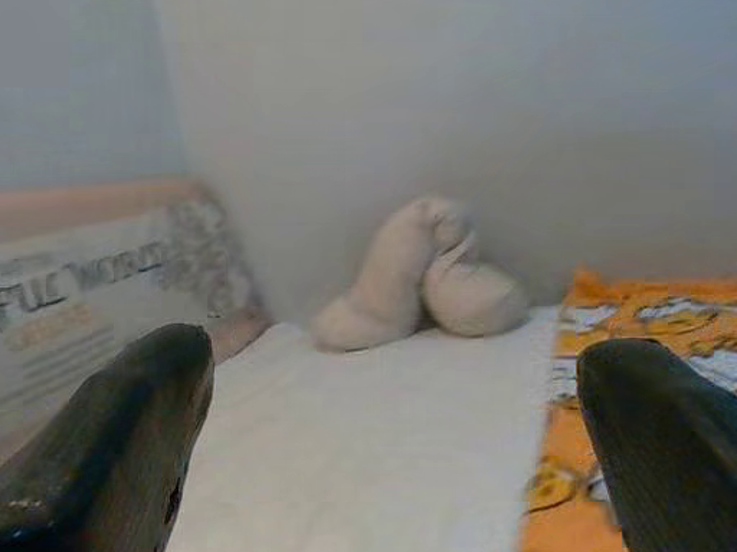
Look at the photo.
Guess how far the point at column 45, row 311 is from the lens. Answer in millimeters. A rough figure will do. Leave out the unit. -> 1071
In this picture, how far from the camera is the spot at column 701, row 408? Answer in millimeters. A rough figure will do. Leave out the unit. -> 72
I'd like to know which is nearer the camera: the spot at column 734, row 512 or the spot at column 10, row 306. -> spot at column 734, row 512
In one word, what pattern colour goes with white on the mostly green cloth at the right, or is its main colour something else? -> Orange
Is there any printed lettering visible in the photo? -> Yes, there is lettering on the item at the left.
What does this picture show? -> A twisted beige fabric-like object rests on a white surface against a pale wall, with a printed item on the left, an orange patterned cloth on the right, and two dark gripper fingers in front.
